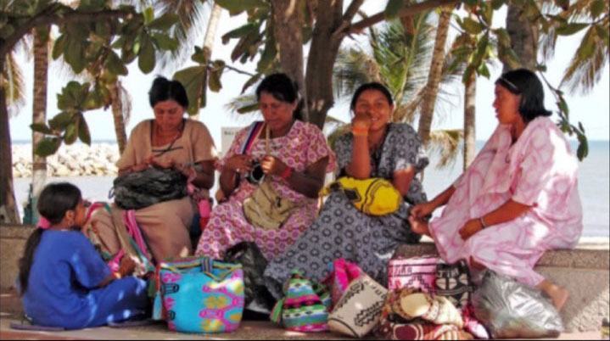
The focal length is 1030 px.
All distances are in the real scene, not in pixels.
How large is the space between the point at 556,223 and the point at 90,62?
12.6ft

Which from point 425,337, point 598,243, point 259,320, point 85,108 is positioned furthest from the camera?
point 598,243

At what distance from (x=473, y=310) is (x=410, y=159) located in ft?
3.75

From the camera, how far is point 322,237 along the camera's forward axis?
20.5ft

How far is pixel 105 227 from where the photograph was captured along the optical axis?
6.78 m

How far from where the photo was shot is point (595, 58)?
24.1 m

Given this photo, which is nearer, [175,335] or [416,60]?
[175,335]

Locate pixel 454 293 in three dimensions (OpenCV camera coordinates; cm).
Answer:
(83, 68, 569)

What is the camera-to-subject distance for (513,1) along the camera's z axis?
712cm

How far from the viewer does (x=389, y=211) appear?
612 cm

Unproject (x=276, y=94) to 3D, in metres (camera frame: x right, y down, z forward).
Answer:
(-0.19, -0.50, 6.72)

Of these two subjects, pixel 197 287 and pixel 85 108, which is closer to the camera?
pixel 197 287

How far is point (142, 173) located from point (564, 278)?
9.30ft

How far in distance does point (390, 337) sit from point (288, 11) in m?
3.03

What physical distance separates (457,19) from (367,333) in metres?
3.41

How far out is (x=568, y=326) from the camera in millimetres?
5785

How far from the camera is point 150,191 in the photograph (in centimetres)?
687

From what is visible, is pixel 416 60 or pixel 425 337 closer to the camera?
pixel 425 337

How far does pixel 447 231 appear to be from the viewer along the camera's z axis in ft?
20.1

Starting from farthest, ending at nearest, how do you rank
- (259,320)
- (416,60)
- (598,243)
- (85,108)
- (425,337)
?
(416,60), (598,243), (85,108), (259,320), (425,337)

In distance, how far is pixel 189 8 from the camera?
21766 mm

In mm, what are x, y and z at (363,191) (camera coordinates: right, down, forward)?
(348, 124, 6102)

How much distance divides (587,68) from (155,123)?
19705 millimetres
